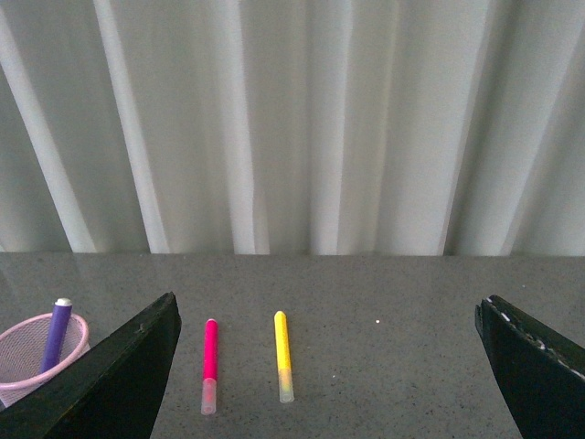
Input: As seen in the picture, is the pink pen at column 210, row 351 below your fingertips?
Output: Yes.
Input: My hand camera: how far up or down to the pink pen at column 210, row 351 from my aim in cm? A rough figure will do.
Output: 29cm down in the wrist view.
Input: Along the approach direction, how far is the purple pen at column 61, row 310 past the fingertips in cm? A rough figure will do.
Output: Estimated 19cm.
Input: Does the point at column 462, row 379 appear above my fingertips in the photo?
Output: No.
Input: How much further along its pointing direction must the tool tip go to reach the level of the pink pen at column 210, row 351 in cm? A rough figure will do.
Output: It's 23cm.
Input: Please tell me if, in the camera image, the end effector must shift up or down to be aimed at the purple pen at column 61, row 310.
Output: Shift down.
